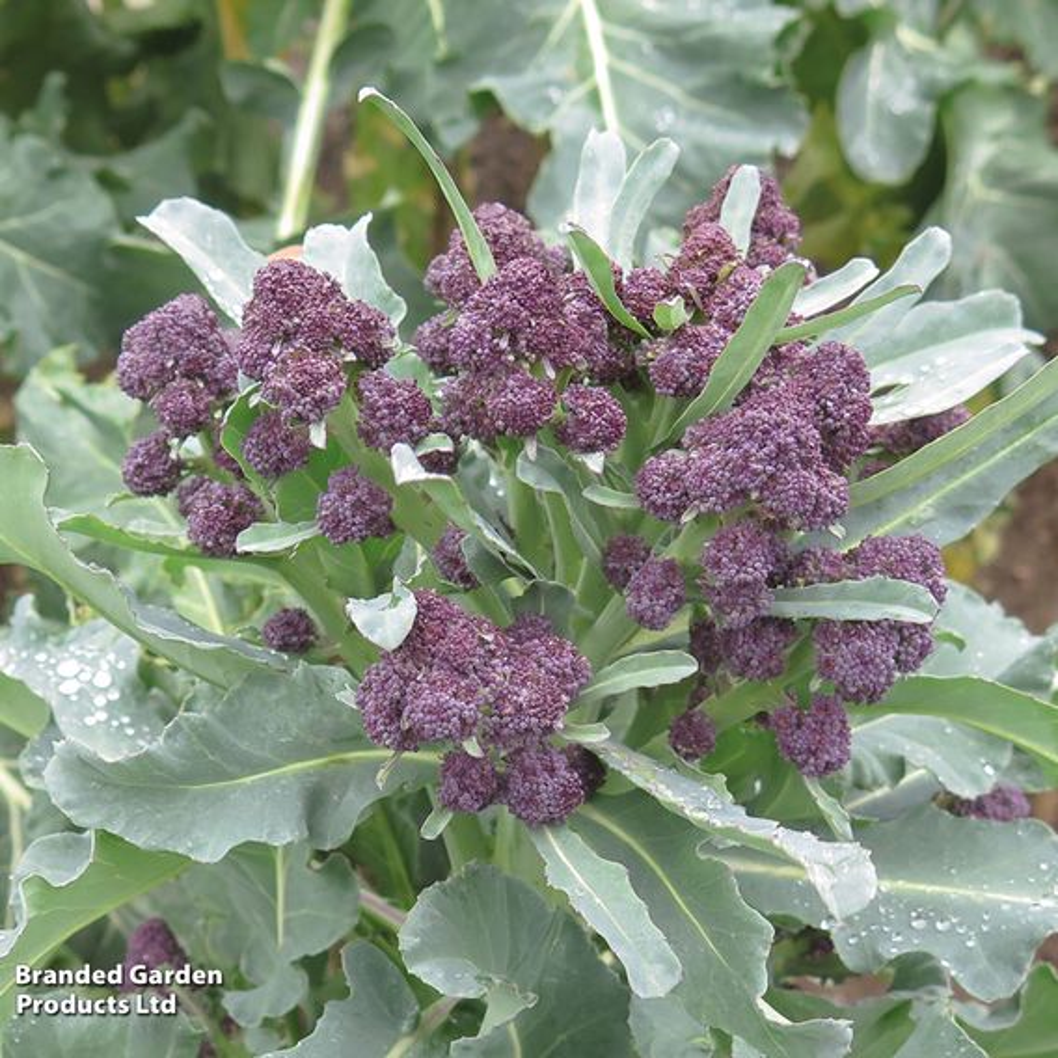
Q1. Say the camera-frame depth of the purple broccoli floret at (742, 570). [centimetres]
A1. ~65.0 centimetres

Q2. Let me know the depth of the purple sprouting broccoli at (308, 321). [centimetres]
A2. ~66.3 centimetres

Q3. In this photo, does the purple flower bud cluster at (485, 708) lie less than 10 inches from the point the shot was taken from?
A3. No

